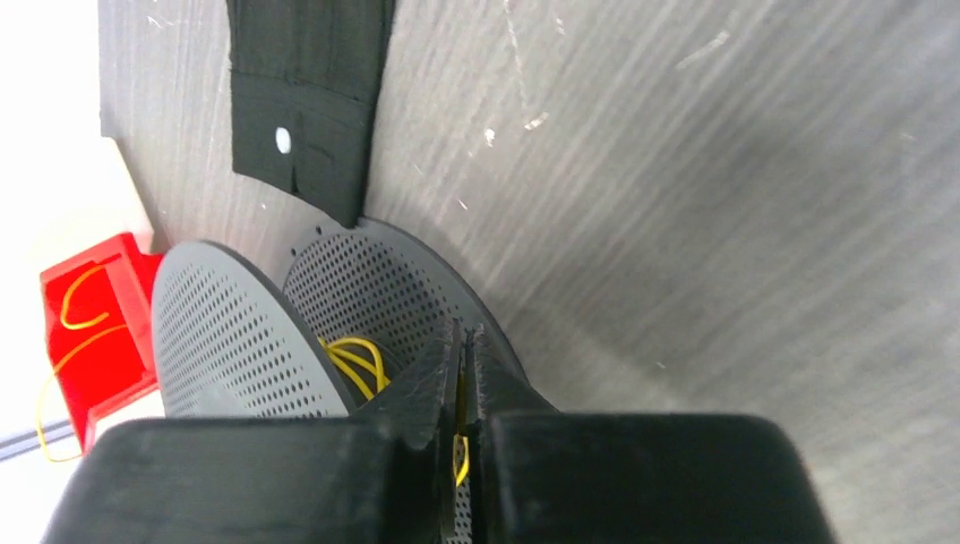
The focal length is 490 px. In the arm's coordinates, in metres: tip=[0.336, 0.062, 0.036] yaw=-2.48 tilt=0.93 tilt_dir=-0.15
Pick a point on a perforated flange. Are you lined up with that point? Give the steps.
Perforated flange: pixel (245, 365)
Going straight down, the gripper lands at: (515, 317)
Offset right in the picture ≈ -0.066 m
Offset up in the picture ≈ -0.016 m
Picture right, in the arm's axes = (cos(yaw), sin(yaw)) = (cos(-2.48), sin(-2.48)) = (-0.789, -0.614)
Picture up, in the arm's axes = (-sin(yaw), cos(yaw)) = (0.614, -0.789)
Move = offset right × picture right + offset up × picture up = -0.066 × (-0.789, -0.614) + (-0.016) × (0.614, -0.789) = (0.042, 0.053) m
New position = tip + move = (0.336, 0.062) + (0.042, 0.053) = (0.378, 0.115) m
Length of the move = √(0.042² + 0.053²) = 0.068 m
Lined up (within 0.02 m)? 0.068 ≥ 0.02, so no
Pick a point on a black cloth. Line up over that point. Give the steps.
Black cloth: pixel (308, 44)
Going straight down, the gripper lands at: (515, 317)
Offset right in the picture ≈ -0.101 m
Offset up in the picture ≈ 0.098 m
Picture right, in the arm's axes = (cos(yaw), sin(yaw)) = (cos(-2.48), sin(-2.48)) = (-0.789, -0.614)
Picture up, in the arm's axes = (-sin(yaw), cos(yaw)) = (0.614, -0.789)
Move = offset right × picture right + offset up × picture up = -0.101 × (-0.789, -0.614) + 0.098 × (0.614, -0.789) = (0.140, -0.015) m
New position = tip + move = (0.336, 0.062) + (0.140, -0.015) = (0.476, 0.047) m
Length of the move = √(0.140² + (-0.015)²) = 0.141 m
Lined up to begin with (within 0.02 m)? 0.141 ≥ 0.02, so no
